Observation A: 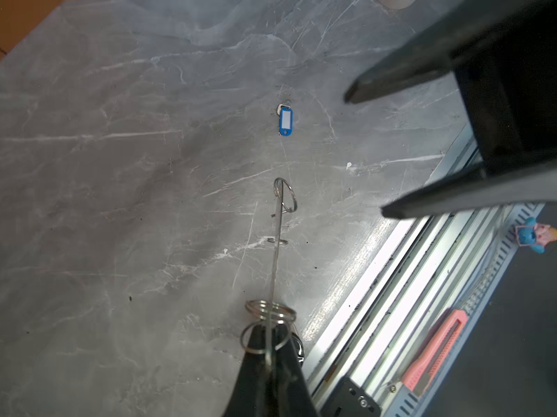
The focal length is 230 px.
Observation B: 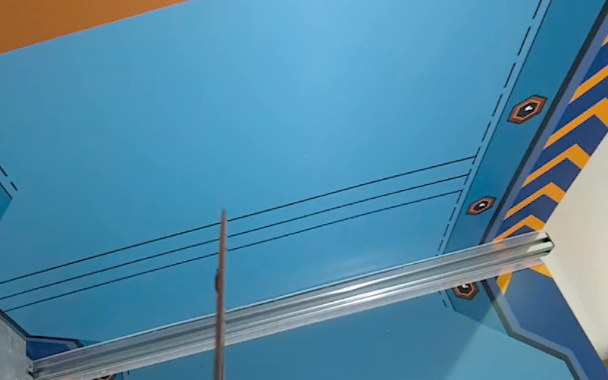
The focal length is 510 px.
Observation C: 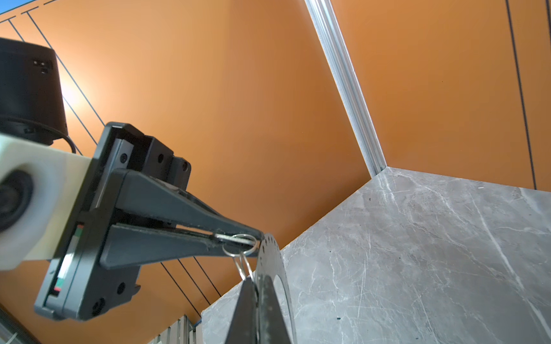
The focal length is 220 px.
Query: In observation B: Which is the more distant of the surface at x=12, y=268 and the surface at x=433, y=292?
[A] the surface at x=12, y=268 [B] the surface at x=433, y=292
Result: B
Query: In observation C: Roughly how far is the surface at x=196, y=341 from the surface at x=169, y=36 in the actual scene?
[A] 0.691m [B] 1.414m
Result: A
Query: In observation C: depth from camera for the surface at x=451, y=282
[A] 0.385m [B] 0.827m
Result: A
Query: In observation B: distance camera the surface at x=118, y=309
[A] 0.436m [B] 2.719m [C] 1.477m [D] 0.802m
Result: D
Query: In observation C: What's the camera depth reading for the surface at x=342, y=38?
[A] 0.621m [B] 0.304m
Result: A
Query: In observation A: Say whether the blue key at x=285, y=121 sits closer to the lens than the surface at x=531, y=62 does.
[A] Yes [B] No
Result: B
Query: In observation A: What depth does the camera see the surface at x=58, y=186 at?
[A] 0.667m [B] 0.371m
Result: B
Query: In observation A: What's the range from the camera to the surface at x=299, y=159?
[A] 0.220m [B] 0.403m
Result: B
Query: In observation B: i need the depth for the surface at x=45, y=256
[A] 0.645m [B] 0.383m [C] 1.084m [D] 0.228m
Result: A
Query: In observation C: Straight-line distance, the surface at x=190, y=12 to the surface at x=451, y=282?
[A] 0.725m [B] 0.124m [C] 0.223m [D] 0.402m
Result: A
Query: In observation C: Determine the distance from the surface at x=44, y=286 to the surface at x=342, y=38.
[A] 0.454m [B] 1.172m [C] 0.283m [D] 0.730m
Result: D
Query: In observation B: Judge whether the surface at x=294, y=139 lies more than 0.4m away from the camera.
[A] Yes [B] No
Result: A
